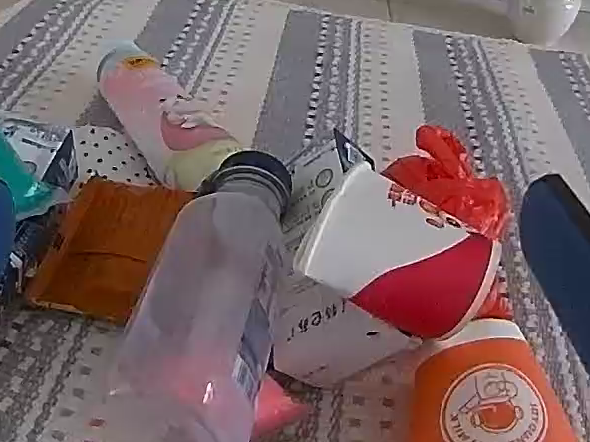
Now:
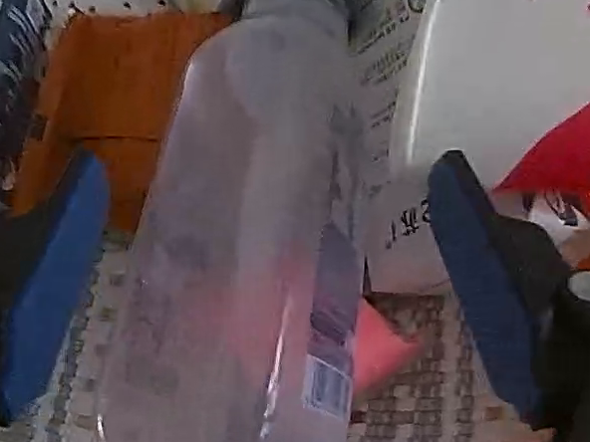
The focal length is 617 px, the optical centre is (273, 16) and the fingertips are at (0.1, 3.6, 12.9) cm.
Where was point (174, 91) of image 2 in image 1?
[160, 235]
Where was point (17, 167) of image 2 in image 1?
[39, 264]
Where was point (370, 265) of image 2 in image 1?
[275, 350]
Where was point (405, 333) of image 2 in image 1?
[293, 397]
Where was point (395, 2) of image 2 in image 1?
[312, 202]
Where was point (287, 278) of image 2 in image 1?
[222, 342]
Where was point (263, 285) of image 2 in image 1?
[207, 344]
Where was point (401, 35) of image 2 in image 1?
[312, 222]
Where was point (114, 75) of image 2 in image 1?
[118, 218]
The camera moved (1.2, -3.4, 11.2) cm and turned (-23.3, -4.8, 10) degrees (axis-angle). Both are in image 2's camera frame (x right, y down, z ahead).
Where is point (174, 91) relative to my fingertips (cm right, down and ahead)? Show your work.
Same point in image 1: (160, 235)
Lens distortion: too large to triangulate
Depth ≈ 20.5 cm
Right of the camera = (x − centre x) × depth / focal length = (174 − 273) × 20.5 / 617 = -3.3 cm
Down from the camera = (y − centre y) × depth / focal length = (91 − 16) × 20.5 / 617 = 2.5 cm
Offset = (right, down, depth) − fingertips = (-3.3, 2.5, 20.5) − (0.1, 3.6, 12.9) = (-3.4, -1.1, 7.6) cm
Is that point where the fingertips would close? no
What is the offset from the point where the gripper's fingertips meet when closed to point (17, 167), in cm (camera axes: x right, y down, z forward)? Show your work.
Same point in image 1: (39, 264)
Lens distortion: too large to triangulate
Depth ≈ 19.7 cm
Right of the camera ≈ -8.9 cm
Down from the camera ≈ 5.3 cm
Offset = (right, down, depth) − fingertips = (-8.9, 5.3, 19.7) − (0.1, 3.6, 12.9) = (-9.0, 1.7, 6.8) cm
Is that point where the fingertips would close? no
